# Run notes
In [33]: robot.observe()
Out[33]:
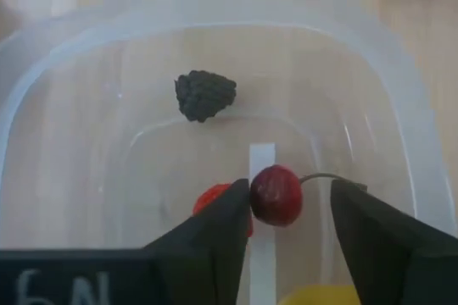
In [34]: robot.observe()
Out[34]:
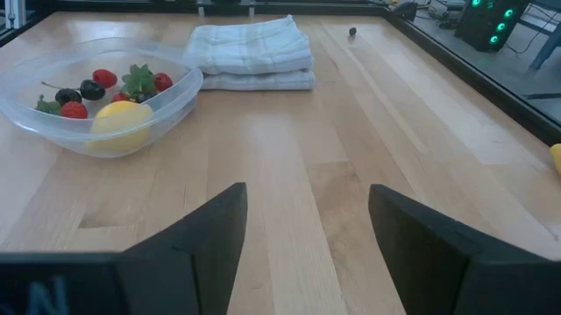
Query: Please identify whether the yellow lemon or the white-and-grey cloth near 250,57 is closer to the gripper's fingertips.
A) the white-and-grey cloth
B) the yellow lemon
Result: B)
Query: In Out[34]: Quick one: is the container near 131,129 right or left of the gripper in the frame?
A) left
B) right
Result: A)
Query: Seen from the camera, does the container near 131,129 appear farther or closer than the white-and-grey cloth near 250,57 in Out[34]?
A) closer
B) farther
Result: A)
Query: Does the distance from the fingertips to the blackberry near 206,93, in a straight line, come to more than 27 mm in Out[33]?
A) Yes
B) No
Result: A)
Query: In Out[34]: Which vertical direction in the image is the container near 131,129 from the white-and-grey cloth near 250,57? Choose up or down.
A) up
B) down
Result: B)
